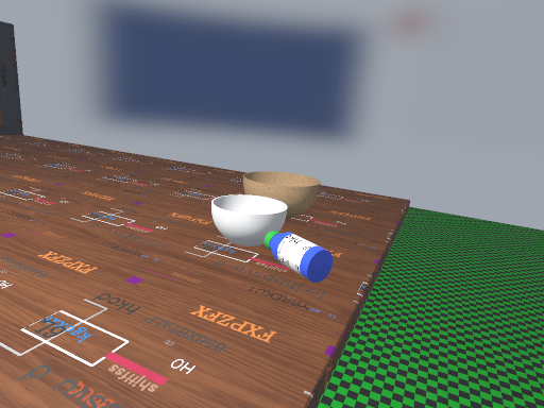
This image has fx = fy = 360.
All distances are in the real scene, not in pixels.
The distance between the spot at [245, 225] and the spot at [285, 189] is 17 centimeters.
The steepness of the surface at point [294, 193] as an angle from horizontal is 85°.
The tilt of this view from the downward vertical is 76°.
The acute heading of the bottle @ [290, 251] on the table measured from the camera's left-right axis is 54°.
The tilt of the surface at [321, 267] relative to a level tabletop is 90°.
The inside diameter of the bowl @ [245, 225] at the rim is 12 centimeters.
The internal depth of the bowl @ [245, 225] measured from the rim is 6 centimeters.
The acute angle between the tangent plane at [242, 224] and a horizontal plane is 80°.
